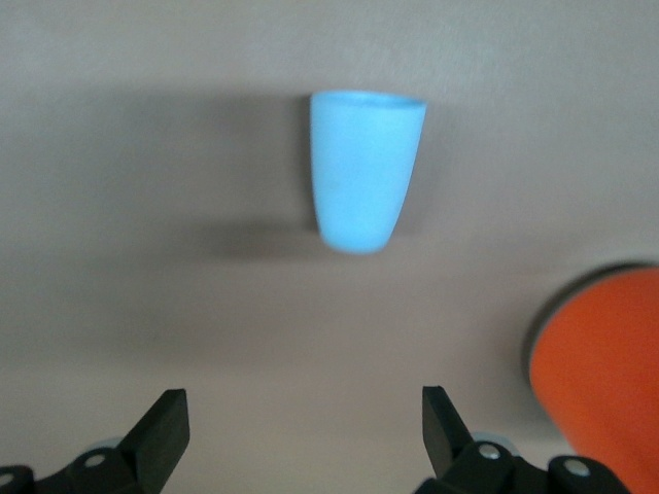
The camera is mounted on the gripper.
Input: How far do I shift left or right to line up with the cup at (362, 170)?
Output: Right 3.2 centimeters
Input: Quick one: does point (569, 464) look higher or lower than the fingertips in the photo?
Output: Lower
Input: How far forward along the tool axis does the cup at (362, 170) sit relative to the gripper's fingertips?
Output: 10.3 centimeters
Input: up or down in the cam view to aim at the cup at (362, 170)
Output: Up
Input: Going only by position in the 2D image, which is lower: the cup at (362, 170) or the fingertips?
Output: The fingertips
